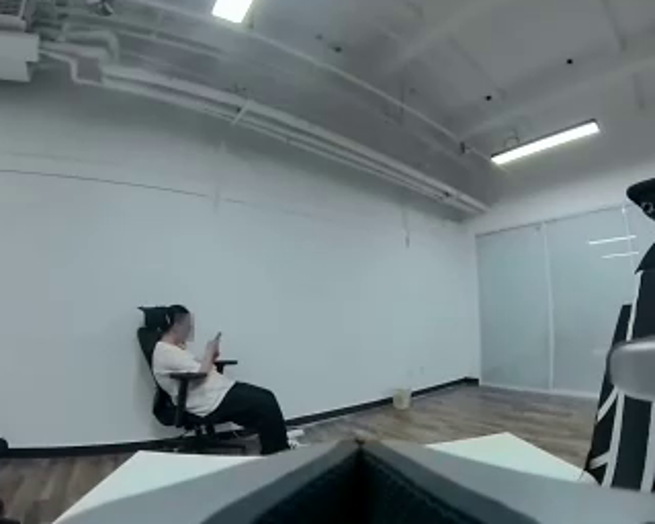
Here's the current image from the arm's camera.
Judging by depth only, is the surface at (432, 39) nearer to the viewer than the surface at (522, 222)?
Yes
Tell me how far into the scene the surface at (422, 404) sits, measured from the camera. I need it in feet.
Around 11.2 feet.
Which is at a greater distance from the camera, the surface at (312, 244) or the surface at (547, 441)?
The more distant is the surface at (312, 244).
